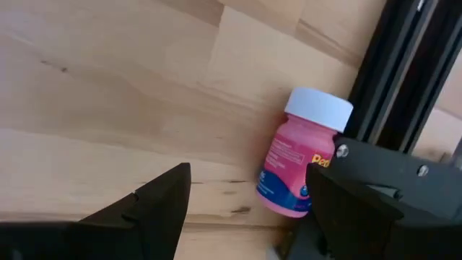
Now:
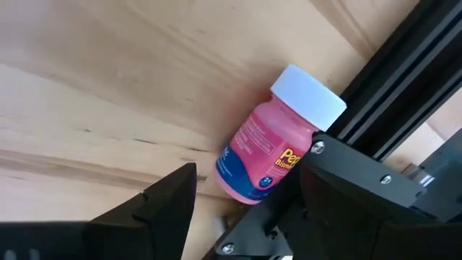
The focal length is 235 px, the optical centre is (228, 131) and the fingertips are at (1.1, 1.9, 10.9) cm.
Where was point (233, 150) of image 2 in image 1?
[268, 170]
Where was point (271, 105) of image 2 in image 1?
[289, 123]
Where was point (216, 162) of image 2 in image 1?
[257, 187]
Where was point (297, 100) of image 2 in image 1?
[309, 110]
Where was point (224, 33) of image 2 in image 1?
[237, 77]
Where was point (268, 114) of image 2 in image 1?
[288, 130]
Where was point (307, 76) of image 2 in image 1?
[312, 90]
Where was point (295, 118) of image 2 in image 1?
[313, 127]
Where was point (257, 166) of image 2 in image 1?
[293, 177]
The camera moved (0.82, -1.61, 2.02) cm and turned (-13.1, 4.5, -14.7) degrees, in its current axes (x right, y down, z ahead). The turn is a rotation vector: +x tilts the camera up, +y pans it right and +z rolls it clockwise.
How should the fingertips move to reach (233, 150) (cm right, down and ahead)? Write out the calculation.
In image 1: (268, 170)
Lens distortion: small
Without the rotation = (268, 170) rotated by (13.1, -4.5, 14.7) degrees = (245, 123)
Parallax in y = 123 − 150 = -27 px
Pixels from centre = 123 − 131 = -8 px
Depth = (focal length × move down − pixels from centre × move ahead) ÷ parallax = (235 × (-1.61) − (-8) × 2.02) ÷ (-27) = (-378.35 − (-16.16)) ÷ (-27) = -362.19 ÷ (-27) = 13.4 cm
Right of the camera = (x − centre x) × depth ÷ focal length = (233 − 228) × 13.4 ÷ 235 = 0.3 cm
Down from the camera = (y − centre y) × depth ÷ focal length = (150 − 131) × 13.4 ÷ 235 = 1.1 cm
Offset = (right, down, depth) − fingertips = (0.3, 1.1, 13.4) − (1.1, 1.9, 10.9) = (-0.8, -0.8, 2.5) cm
Between the fingers? no
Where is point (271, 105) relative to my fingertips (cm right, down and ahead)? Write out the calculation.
In image 1: (289, 123)
Lens distortion: small
Without the rotation = (289, 123) rotated by (13.1, -4.5, 14.7) degrees = (278, 83)
Parallax in y = 83 − 105 = -22 px
Pixels from centre = 83 − 131 = -48 px
Depth = (focal length × move down − pixels from centre × move ahead) ÷ parallax = (235 × (-1.61) − (-48) × 2.02) ÷ (-22) = (-378.35 − (-96.96)) ÷ (-22) = -281.39 ÷ (-22) = 12.8 cm
Right of the camera = (x − centre x) × depth ÷ focal length = (271 − 228) × 12.8 ÷ 235 = 2.3 cm
Down from the camera = (y − centre y) × depth ÷ focal length = (105 − 131) × 12.8 ÷ 235 = -1.4 cm
Offset = (right, down, depth) − fingertips = (2.3, -1.4, 12.8) − (1.1, 1.9, 10.9) = (1.2, -3.3, 1.9) cm
Between the fingers? no
